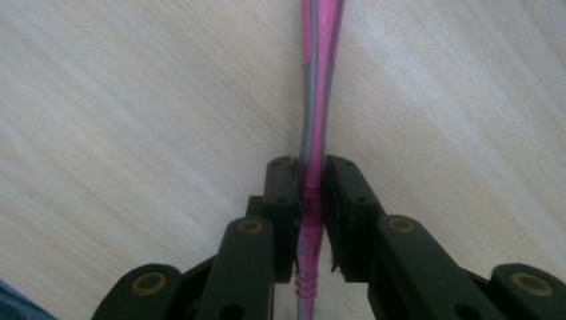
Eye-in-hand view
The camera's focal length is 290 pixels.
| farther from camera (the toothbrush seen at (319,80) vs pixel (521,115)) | pixel (521,115) |
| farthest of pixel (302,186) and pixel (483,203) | pixel (483,203) |
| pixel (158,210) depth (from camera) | 5.3 in |
